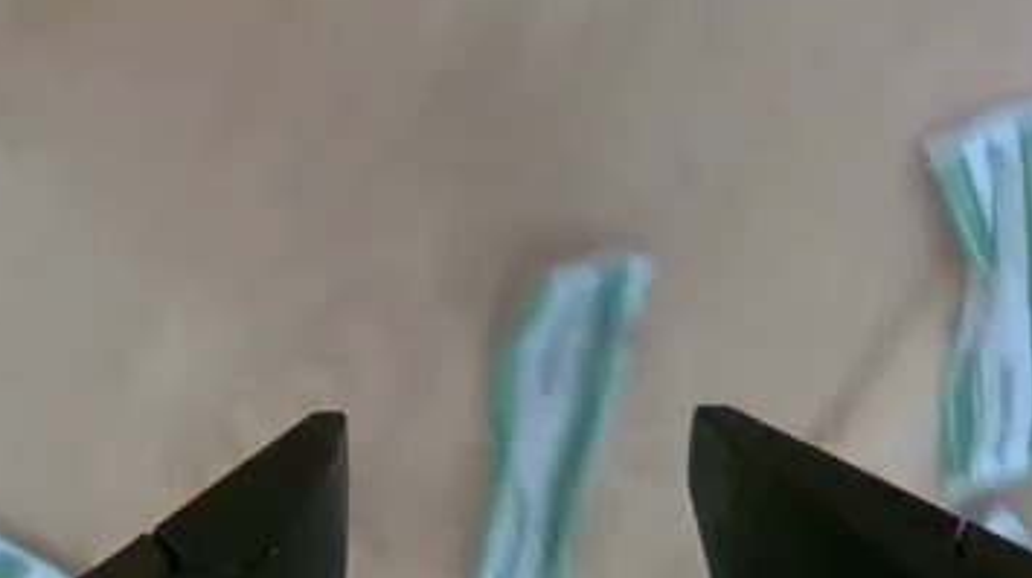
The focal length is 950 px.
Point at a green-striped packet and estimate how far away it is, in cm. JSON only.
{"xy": [553, 437], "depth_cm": 19.6}
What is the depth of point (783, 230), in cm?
19.1
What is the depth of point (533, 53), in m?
0.17
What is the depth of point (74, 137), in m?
0.17
